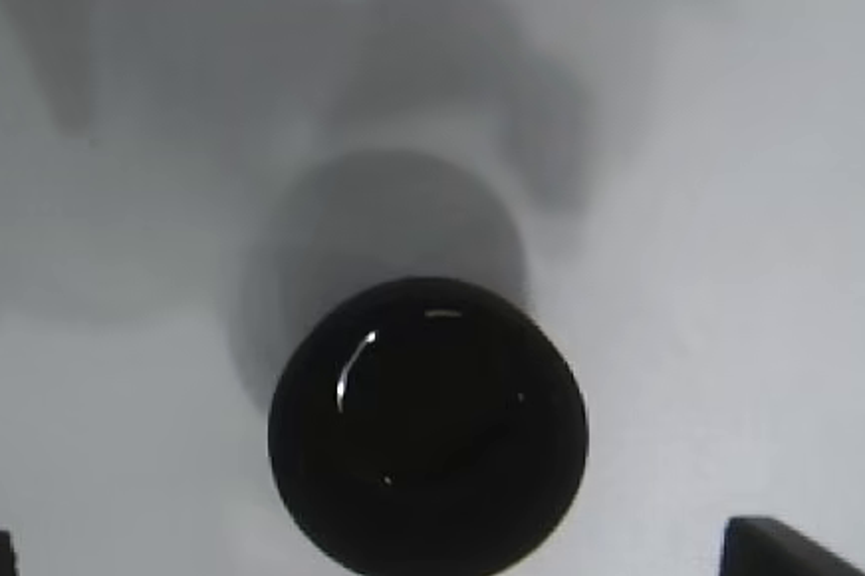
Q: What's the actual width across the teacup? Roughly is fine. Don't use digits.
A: Five centimetres.
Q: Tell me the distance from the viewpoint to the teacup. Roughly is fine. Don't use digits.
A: Seventeen centimetres.
